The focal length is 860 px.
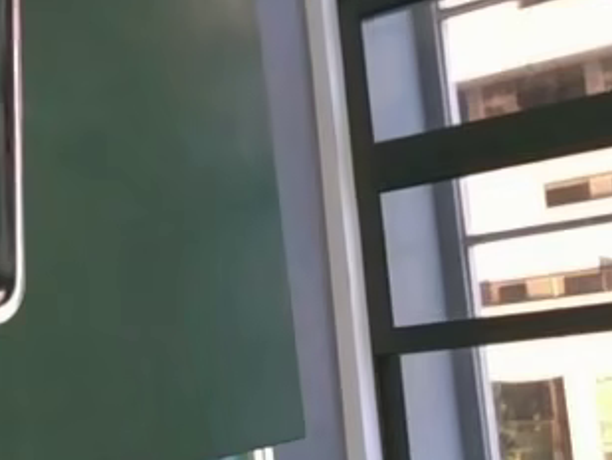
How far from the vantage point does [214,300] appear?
64.3 cm

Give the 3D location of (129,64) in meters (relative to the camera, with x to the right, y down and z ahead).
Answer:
(-0.122, -0.112, 0.584)

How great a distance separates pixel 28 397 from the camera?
1.445ft

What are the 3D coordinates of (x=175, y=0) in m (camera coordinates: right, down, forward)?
(-0.101, -0.172, 0.655)

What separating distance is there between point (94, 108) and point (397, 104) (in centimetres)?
289.2

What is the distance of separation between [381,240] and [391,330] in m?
0.34

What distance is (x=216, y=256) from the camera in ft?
2.15

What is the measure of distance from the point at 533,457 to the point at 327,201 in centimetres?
115.0

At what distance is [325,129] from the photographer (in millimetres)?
3113

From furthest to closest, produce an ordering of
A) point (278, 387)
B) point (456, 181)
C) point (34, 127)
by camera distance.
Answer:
point (456, 181) → point (278, 387) → point (34, 127)

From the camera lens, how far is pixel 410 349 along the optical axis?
126.98 inches

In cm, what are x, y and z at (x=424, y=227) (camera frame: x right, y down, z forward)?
(43.0, -0.5, 328.2)

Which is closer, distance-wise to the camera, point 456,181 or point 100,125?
point 100,125

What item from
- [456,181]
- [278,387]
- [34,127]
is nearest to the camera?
[34,127]

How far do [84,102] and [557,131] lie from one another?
273.8 centimetres

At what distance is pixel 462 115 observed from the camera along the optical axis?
3297 millimetres

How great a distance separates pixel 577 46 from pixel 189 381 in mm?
2891

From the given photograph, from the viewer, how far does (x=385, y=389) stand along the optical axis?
3.19 meters

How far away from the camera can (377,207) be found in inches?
128.80

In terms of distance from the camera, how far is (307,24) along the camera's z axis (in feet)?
10.44

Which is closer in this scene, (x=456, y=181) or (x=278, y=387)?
(x=278, y=387)

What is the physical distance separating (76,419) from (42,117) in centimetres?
17.6

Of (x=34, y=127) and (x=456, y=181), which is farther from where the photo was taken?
(x=456, y=181)
